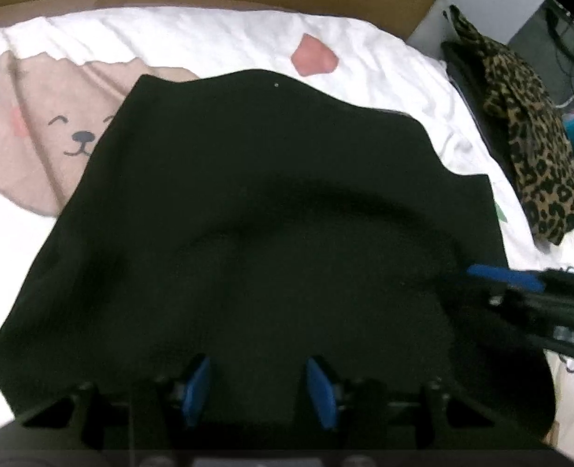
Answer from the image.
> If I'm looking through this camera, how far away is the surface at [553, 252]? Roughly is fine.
approx. 32 cm
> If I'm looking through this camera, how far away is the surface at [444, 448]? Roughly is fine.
approx. 6 cm
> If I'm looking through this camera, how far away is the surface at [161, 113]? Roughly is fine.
approx. 19 cm
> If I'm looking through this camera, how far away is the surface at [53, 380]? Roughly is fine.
approx. 11 cm
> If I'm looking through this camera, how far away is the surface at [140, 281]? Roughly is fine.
approx. 15 cm
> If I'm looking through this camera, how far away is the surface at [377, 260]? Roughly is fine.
approx. 19 cm
